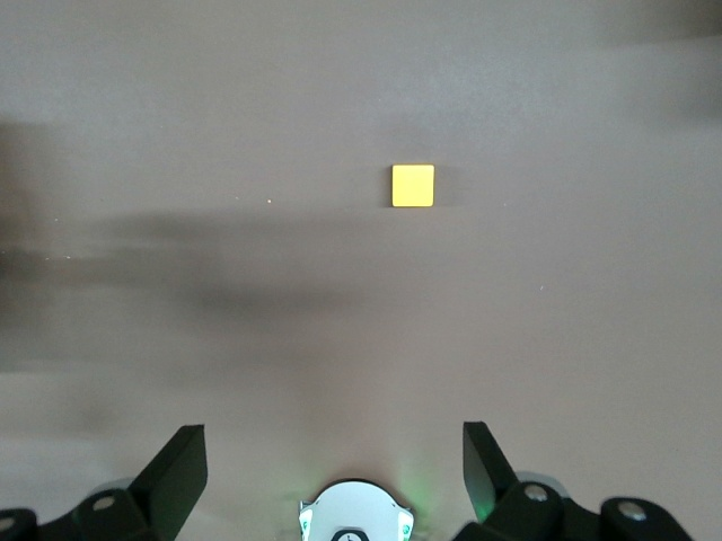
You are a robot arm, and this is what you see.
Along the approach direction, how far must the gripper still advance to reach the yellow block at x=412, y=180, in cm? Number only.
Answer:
38.7
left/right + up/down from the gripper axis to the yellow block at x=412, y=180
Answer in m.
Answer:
right: 0.074 and up: 0.128
